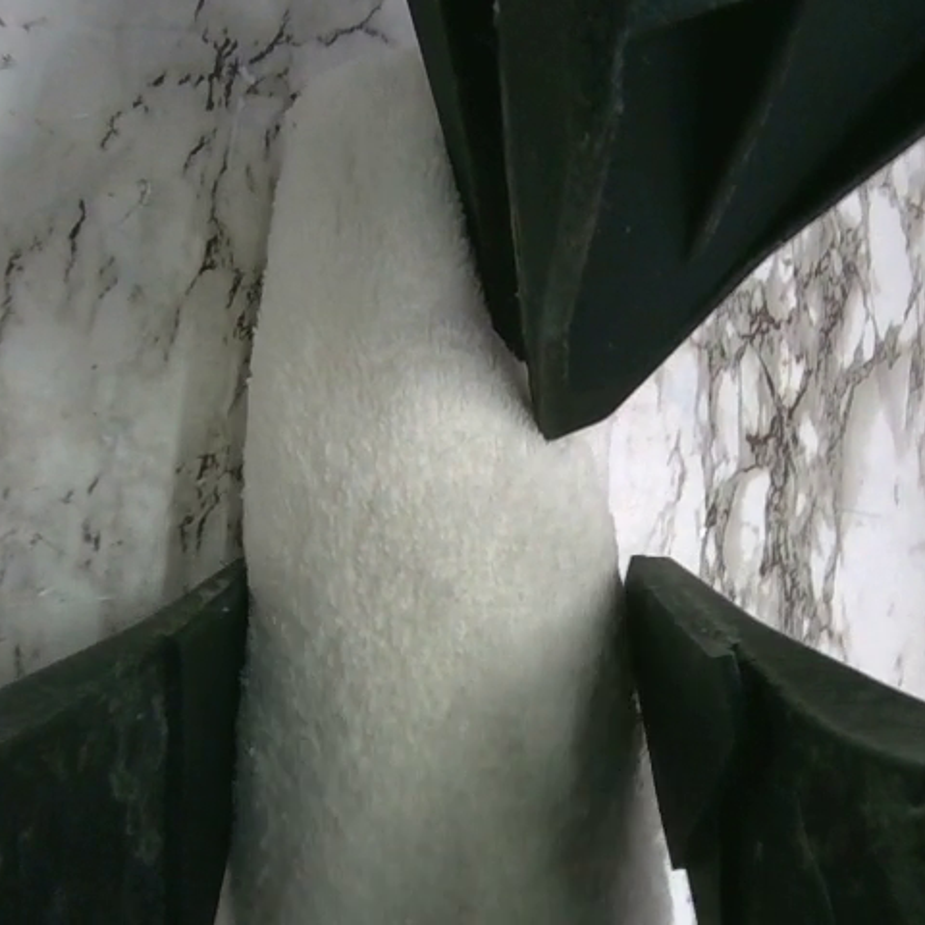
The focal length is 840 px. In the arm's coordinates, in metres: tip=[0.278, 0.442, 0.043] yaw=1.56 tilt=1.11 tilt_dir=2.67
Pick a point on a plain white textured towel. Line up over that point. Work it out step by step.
Plain white textured towel: at (449, 808)
Spot straight below the gripper: (449, 571)
Gap right in the picture ~ -0.020 m
Gap up in the picture ~ -0.031 m
Picture right, in the arm's axes = (cos(yaw), sin(yaw)) = (cos(1.56), sin(1.56)) = (0.011, 1.000)
Picture up, in the arm's axes = (-sin(yaw), cos(yaw)) = (-1.000, 0.011)
Move = gap right * picture right + gap up * picture up = -0.020 * (0.011, 1.000) + (-0.031) * (-1.000, 0.011) = (0.031, -0.020) m
Target = tip + move = (0.278, 0.442) + (0.031, -0.020) = (0.309, 0.422) m
Distance to move = sqrt(0.031**2 + (-0.020)**2) = 0.037 m
Lined up before moving (within 0.02 m)? 0.037 >= 0.02, so no
